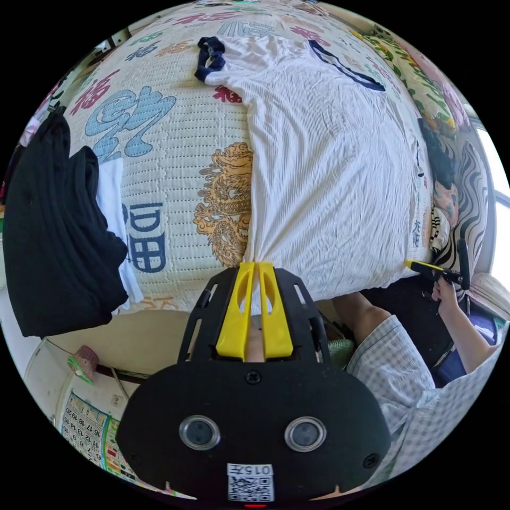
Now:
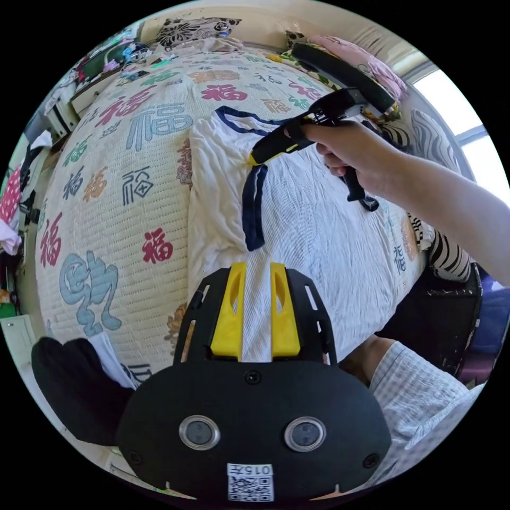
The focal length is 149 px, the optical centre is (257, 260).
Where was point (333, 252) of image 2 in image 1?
[376, 176]
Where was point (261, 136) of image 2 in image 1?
[340, 72]
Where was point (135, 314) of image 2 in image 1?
[176, 138]
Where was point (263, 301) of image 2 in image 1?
[318, 173]
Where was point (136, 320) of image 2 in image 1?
[175, 145]
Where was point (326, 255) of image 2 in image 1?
[371, 174]
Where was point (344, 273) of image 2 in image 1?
[380, 200]
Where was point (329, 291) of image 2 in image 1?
[367, 205]
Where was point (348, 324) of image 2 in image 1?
[371, 251]
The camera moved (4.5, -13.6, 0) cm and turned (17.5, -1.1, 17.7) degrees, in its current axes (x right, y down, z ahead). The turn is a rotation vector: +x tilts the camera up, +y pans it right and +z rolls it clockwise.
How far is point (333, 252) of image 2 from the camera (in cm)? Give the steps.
In image 1: (376, 176)
Lens distortion: too large to triangulate
Depth ≈ 23.8 cm
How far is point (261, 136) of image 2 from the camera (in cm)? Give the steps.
In image 1: (340, 72)
Lens distortion: too large to triangulate
Depth ≈ 22.2 cm
